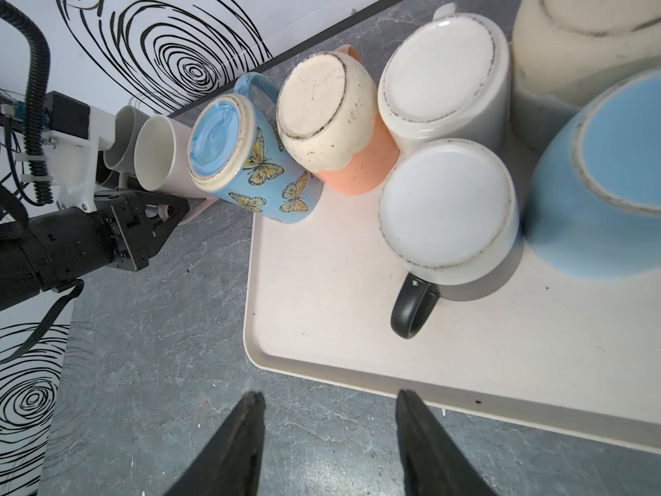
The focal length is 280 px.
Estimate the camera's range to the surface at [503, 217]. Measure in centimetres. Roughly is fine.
Maybe 13 cm.
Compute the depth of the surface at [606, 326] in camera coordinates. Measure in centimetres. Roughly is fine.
That's 18 cm.
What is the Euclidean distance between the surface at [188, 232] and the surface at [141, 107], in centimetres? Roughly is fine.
That's roughly 33 cm.
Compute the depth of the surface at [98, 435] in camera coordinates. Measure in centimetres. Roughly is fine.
Looks like 47 cm.
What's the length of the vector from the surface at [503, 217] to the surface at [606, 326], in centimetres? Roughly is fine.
Straight line: 12 cm.
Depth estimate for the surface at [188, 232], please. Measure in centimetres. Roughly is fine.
Approximately 43 cm.
